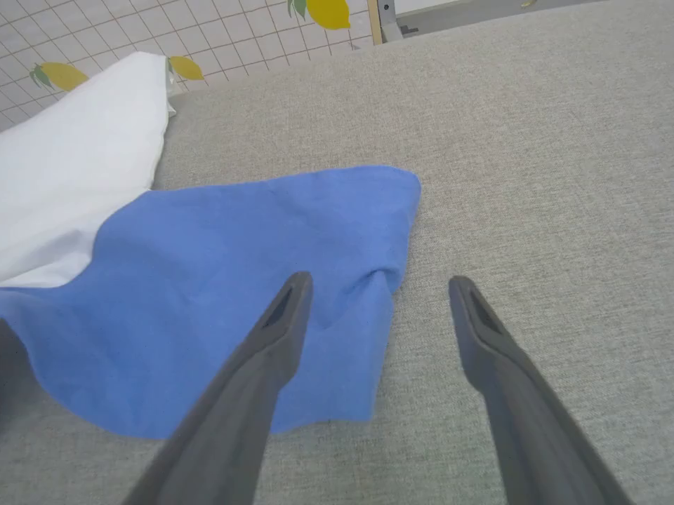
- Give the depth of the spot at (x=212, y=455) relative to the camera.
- 6cm
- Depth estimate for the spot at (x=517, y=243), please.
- 17cm
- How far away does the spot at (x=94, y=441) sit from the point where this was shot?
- 17cm
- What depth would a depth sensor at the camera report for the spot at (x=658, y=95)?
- 21cm
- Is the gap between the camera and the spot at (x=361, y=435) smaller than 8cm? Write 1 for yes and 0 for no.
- 0
